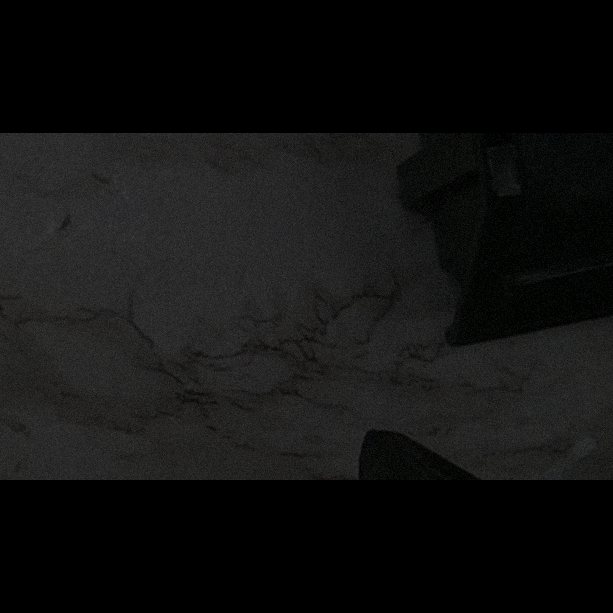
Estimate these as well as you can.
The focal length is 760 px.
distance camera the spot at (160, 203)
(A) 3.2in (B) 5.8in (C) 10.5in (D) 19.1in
C
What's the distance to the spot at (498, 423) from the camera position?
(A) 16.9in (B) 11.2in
B
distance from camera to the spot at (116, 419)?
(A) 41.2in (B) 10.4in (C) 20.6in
B
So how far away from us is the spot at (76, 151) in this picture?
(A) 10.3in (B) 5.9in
A
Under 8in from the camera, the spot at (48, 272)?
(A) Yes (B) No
B
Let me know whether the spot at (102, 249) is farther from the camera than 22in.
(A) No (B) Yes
A
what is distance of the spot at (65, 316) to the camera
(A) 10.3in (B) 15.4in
A
